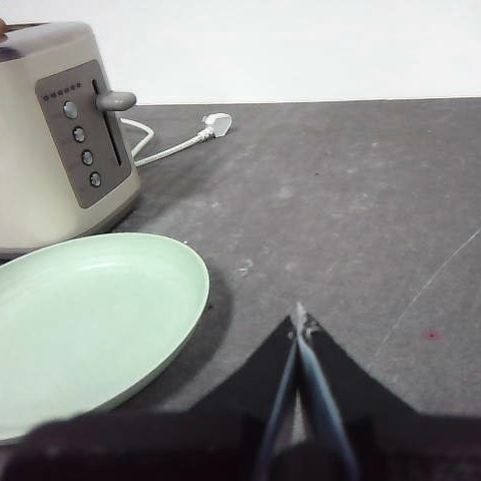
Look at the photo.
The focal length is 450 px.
The forward distance from the fingertips along the gripper's pointing direction to the toaster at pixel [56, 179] is 0.246 m.
Seen from the wrist camera, the plate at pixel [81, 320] is offset from the fingertips by 0.158 m left.
In this image, the toaster sits on the gripper's left.
Looking down the gripper's axis, the fingertips are behind the plate by 0.171 m.
